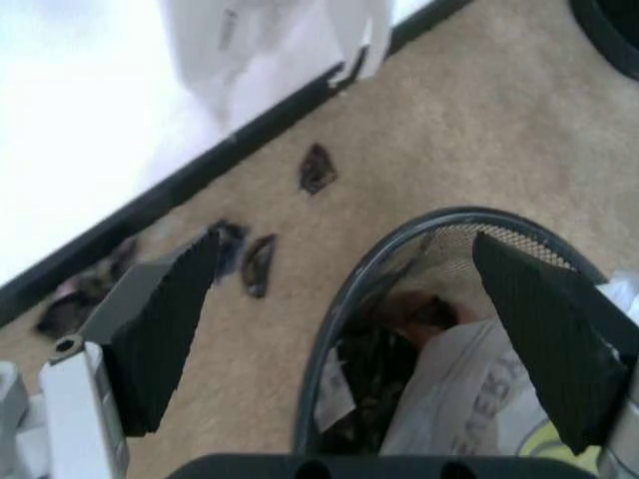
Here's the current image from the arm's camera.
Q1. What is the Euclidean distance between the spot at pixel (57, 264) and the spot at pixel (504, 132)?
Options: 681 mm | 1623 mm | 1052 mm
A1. 681 mm

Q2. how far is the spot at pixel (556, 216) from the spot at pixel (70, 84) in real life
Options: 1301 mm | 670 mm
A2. 670 mm

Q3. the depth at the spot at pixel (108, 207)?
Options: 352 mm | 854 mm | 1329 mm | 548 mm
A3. 352 mm

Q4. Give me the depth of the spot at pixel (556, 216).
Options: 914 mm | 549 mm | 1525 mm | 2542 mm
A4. 549 mm

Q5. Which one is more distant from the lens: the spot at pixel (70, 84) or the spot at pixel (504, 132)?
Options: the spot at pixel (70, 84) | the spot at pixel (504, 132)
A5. the spot at pixel (504, 132)

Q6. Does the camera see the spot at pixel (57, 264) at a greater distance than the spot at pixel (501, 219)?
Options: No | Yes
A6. Yes

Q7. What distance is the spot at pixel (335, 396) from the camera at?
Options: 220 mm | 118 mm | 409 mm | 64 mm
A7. 409 mm

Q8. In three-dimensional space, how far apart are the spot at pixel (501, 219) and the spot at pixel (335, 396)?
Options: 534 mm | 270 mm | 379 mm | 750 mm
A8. 270 mm

